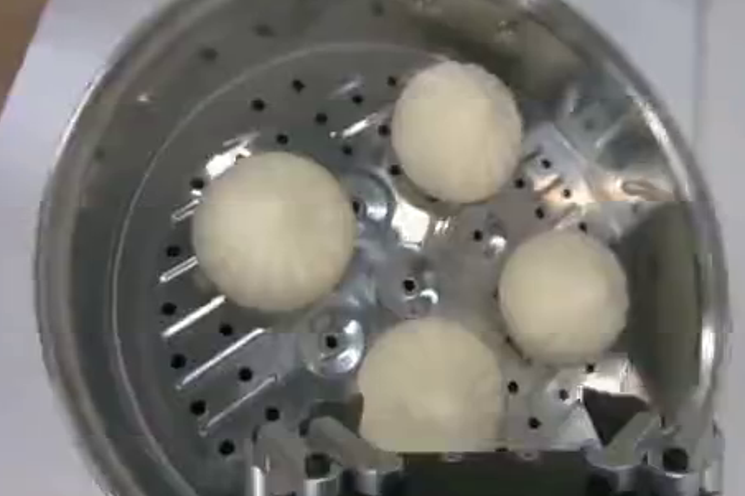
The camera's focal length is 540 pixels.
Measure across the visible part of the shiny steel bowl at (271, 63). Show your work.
Actual size ≈ 29.1 cm
Edges: (40, 327), (683, 143)
Size in pixels = √((683 - 40)² + (327 - 143)²) = 669 px
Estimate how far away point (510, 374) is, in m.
0.302
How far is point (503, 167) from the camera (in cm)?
28.1
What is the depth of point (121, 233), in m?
0.239
